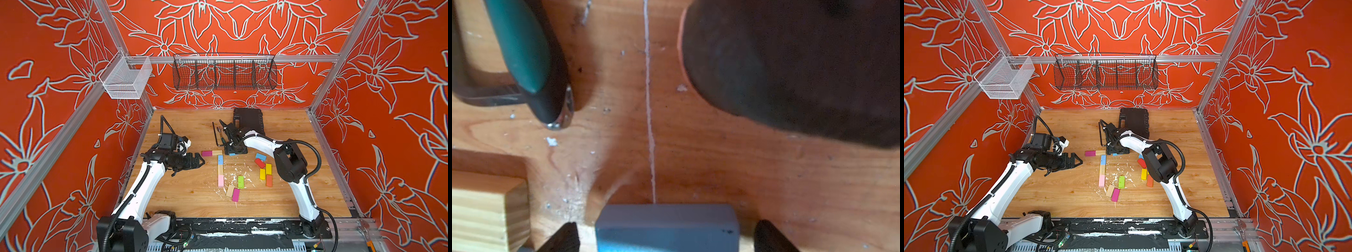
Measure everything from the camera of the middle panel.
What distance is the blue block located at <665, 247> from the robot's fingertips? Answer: 10 mm
